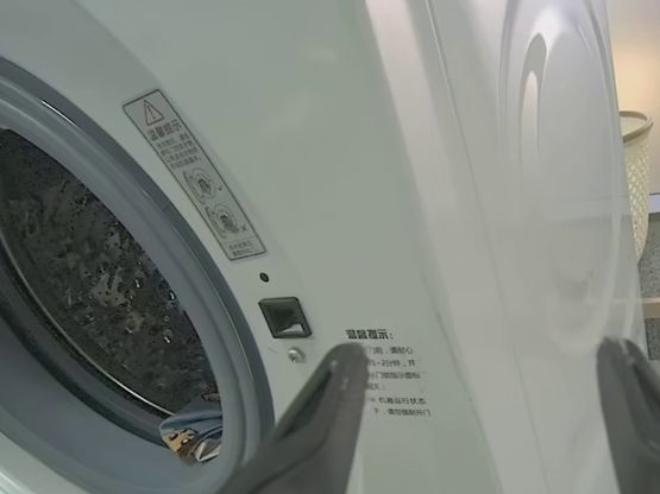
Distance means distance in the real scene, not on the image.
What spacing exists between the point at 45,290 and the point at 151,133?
35.9cm

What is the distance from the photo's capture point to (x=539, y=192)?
33.2 cm

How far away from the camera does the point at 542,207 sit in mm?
339

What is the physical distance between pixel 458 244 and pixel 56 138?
0.211 m

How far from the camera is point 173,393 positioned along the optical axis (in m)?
0.583

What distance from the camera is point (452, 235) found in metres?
0.243

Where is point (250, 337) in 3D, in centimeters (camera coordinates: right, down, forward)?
(-4.2, 5.0, 33.8)

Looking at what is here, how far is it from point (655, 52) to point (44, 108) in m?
1.048

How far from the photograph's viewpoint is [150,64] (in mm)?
262

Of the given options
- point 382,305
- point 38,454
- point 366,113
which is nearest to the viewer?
point 366,113

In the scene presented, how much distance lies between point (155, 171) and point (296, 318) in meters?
0.099

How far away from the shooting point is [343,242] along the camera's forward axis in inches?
9.85

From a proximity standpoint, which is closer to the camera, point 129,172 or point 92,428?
point 129,172

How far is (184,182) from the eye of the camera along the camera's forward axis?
0.307 m

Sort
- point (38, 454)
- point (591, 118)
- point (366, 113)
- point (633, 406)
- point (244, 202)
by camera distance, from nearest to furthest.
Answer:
point (633, 406), point (366, 113), point (244, 202), point (591, 118), point (38, 454)

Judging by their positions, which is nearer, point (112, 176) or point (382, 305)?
point (382, 305)

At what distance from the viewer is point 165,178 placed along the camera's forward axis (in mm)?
314

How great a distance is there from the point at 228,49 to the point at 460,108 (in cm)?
9.5

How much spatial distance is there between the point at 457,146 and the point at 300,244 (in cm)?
7.9

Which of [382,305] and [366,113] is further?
[382,305]

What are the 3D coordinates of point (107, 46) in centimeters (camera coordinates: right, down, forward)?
(-9.5, -8.8, 29.1)

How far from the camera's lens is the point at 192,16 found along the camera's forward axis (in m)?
0.241

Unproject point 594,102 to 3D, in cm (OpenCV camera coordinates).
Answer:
(21.0, -11.9, 44.6)
